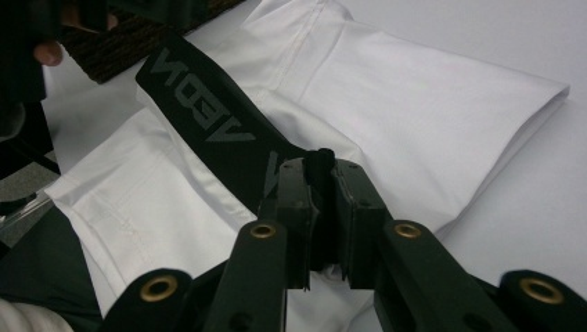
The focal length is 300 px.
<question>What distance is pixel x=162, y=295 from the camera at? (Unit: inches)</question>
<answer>~2.1 inches</answer>
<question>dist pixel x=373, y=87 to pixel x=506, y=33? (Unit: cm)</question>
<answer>~9.5 centimeters</answer>
